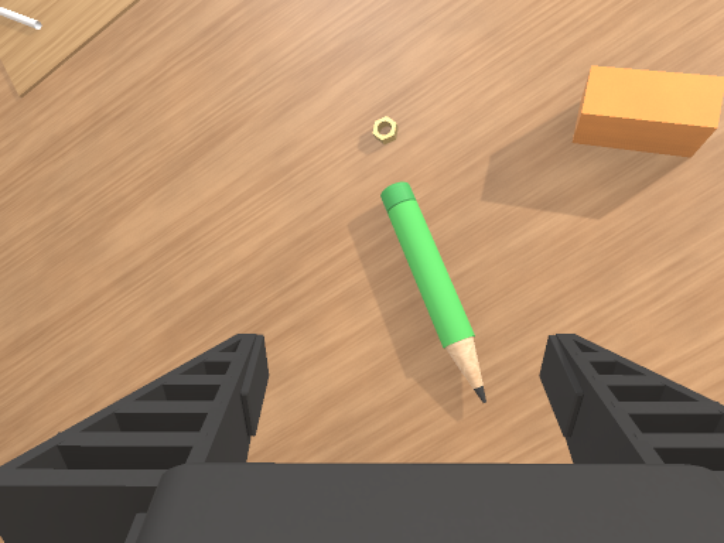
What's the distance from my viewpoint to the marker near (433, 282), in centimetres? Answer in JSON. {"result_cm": 26.6}
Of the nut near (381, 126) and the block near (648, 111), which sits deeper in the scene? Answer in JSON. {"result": "nut"}
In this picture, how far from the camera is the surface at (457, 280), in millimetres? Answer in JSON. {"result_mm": 280}
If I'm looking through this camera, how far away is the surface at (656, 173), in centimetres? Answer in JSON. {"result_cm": 26.5}
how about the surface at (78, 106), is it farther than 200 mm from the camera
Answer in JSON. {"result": true}
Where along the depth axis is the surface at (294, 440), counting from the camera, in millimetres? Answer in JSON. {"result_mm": 286}
